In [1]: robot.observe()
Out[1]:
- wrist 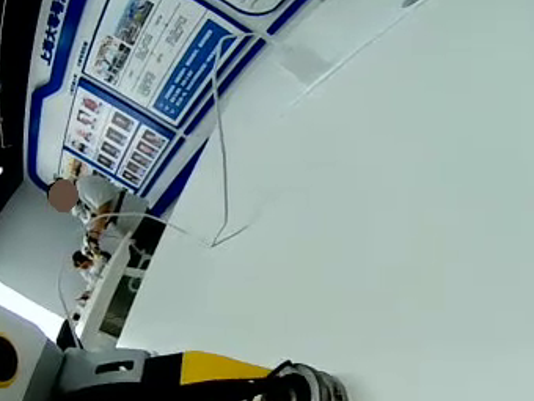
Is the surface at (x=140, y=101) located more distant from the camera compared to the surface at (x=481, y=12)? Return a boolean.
True
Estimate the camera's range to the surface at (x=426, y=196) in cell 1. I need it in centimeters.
Around 16.0 cm
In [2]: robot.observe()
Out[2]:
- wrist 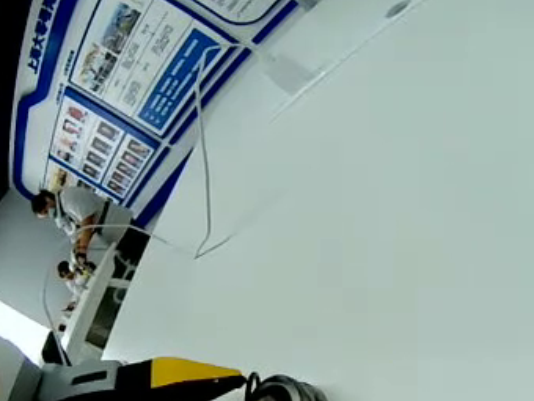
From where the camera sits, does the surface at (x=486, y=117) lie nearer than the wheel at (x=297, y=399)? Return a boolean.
False
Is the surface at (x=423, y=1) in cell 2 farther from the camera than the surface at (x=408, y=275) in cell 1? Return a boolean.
True
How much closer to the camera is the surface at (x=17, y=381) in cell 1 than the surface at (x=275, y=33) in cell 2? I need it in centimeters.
188.2 cm
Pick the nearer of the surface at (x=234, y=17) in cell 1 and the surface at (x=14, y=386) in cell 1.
The surface at (x=14, y=386) in cell 1
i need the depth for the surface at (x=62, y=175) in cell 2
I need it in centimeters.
Around 330.7 cm
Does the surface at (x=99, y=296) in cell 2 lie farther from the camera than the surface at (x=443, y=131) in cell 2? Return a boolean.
True
